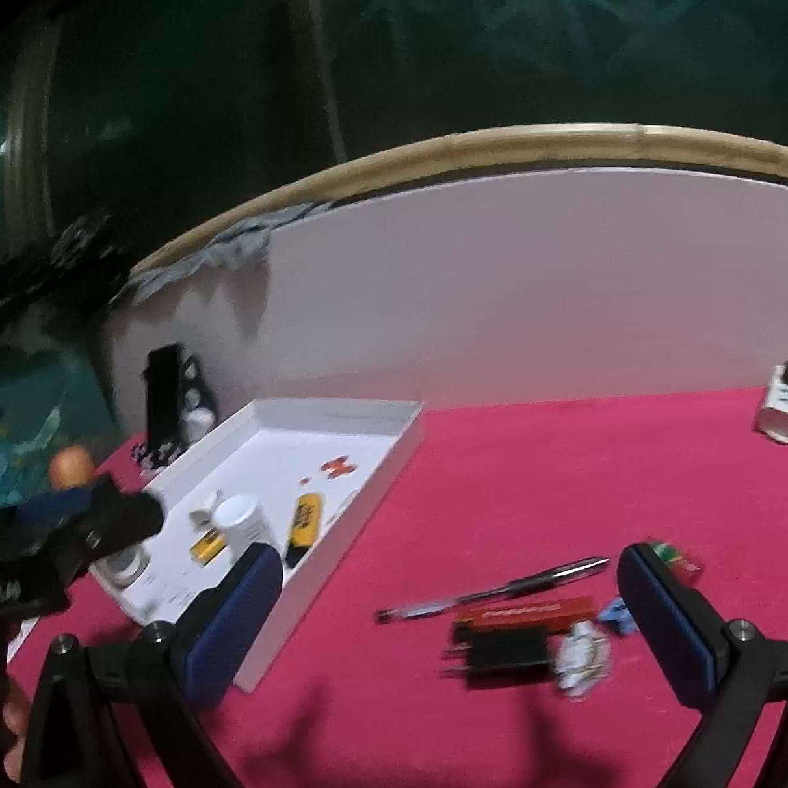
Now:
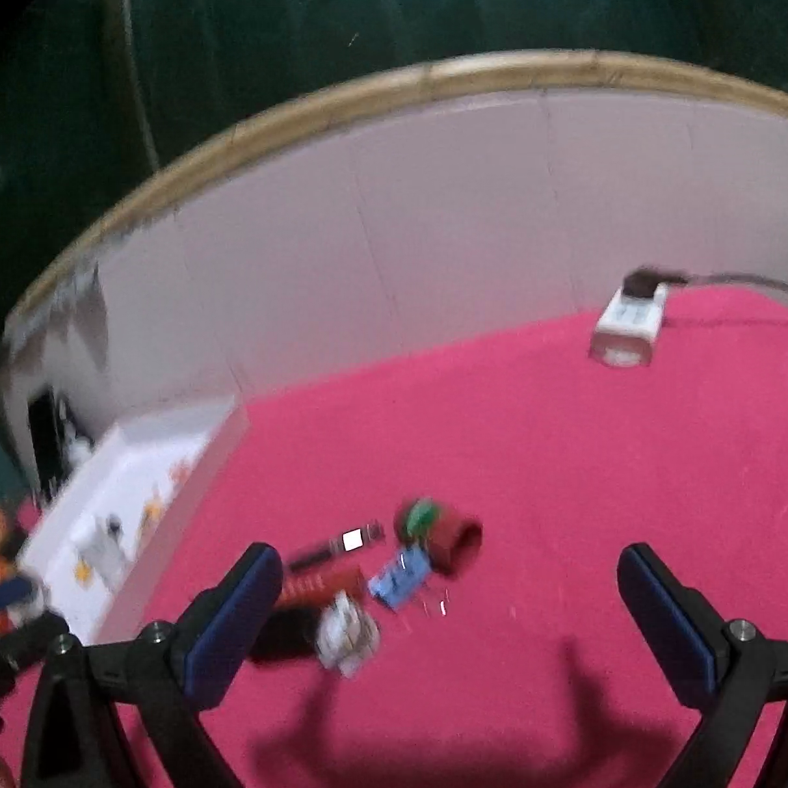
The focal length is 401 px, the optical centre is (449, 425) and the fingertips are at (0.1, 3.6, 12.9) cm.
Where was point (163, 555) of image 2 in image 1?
[339, 549]
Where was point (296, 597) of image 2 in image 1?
[518, 617]
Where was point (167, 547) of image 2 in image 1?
[344, 542]
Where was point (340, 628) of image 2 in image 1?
[581, 651]
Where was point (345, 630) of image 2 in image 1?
[585, 654]
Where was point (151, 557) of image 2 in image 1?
[327, 549]
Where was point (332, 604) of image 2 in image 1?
[570, 629]
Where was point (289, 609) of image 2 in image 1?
[509, 628]
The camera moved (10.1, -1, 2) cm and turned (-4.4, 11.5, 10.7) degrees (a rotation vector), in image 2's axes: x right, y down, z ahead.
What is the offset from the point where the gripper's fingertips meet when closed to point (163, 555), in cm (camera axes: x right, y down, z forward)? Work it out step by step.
Match in image 1: (339, 549)
Lens distortion: too large to triangulate
Depth ~ 23.6 cm
Right of the camera ~ -21.8 cm
Down from the camera ~ 9.9 cm
Offset = (right, down, depth) - fingertips = (-21.8, 9.9, 23.6) - (0.1, 3.6, 12.9) = (-21.9, 6.3, 10.7) cm
If I closed now, would that point be between the fingertips? no
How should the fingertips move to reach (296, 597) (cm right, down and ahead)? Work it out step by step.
Match in image 1: (518, 617)
Lens distortion: too large to triangulate
Depth ~ 18.4 cm
Right of the camera ~ -8.0 cm
Down from the camera ~ 8.9 cm
Offset = (right, down, depth) - fingertips = (-8.0, 8.9, 18.4) - (0.1, 3.6, 12.9) = (-8.1, 5.3, 5.5) cm
If I closed now, would that point be between the fingertips? no
